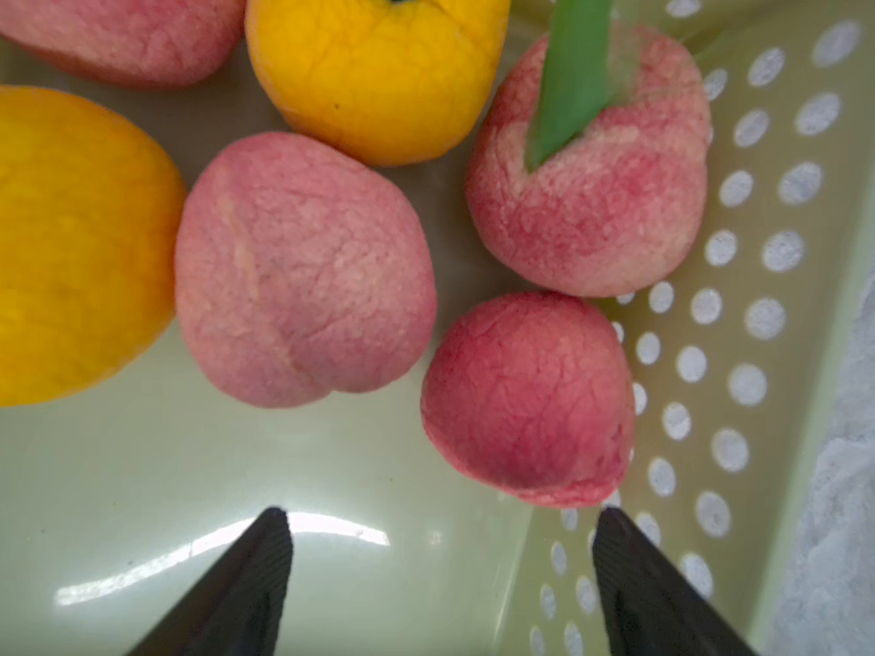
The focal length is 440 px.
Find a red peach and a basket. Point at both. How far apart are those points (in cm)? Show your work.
Red peach: at (593, 223), depth ≈ 9.9 cm
Basket: at (39, 523), depth ≈ 13.2 cm
Offset across the image ≈ 17.5 cm
Depth offset = 13.2 - 9.9 = 3.3 cm
Total distance = √(offset across the image² + depth offset²) = √(17.5² + 3.3²) = 17.8 cm
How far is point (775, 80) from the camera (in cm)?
10.9
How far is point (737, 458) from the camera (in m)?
0.10
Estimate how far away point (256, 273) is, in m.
0.09
